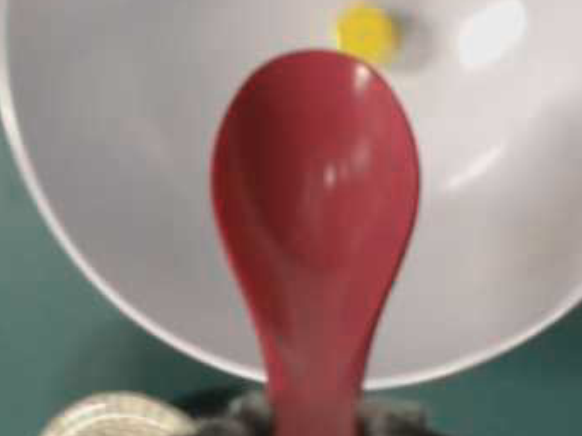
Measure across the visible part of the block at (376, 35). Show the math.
Physical size ≈ 1.7 cm
Opposite edges: (338, 18), (398, 45)
Size in the image = sqrt((398 - 338)^2 + (45 - 18)^2) = 66 px
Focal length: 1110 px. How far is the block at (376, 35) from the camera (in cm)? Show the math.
Distance from the camera = focal length * physical size / size in the image = 1110 * 1.7 / 66 = 28.6 cm
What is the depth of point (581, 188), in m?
0.250
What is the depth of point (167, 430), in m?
0.308
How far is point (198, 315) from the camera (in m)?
0.250
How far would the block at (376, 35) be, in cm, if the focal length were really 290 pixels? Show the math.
Distance from the camera = focal length * physical size / size in the image = 290 * 1.7 / 66 = 7.5 cm
